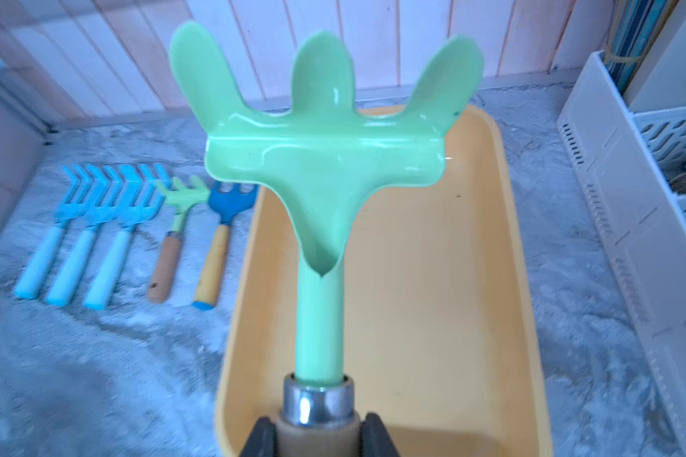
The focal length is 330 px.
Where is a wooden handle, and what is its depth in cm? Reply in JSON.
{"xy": [165, 272], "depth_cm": 42.4}
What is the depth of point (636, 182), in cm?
28.6
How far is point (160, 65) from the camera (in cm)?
54.9
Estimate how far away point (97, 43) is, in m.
0.530
